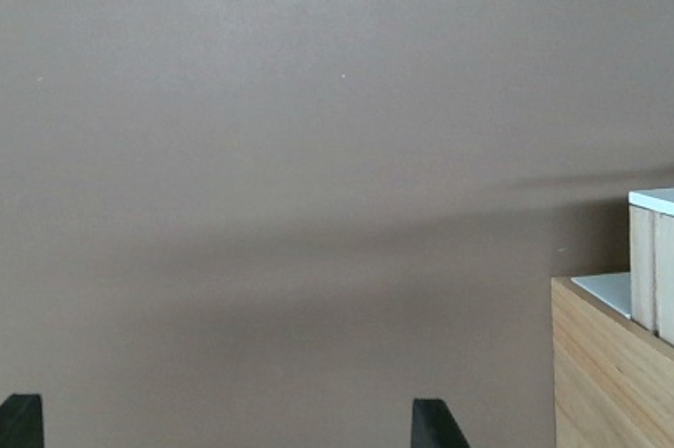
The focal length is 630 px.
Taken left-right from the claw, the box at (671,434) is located 27 centimetres to the right.
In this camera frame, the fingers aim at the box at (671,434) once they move down.
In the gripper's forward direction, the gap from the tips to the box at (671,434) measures 23 centimetres.
